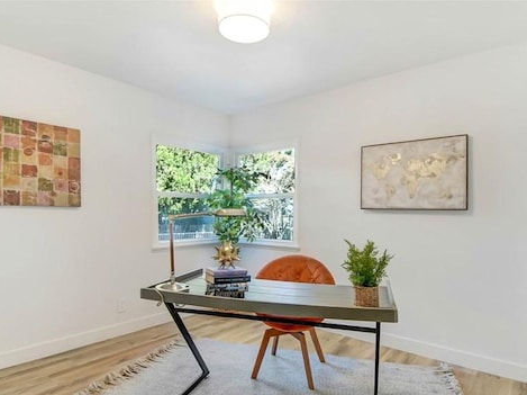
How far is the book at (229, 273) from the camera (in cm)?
218.8
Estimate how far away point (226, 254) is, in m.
2.252
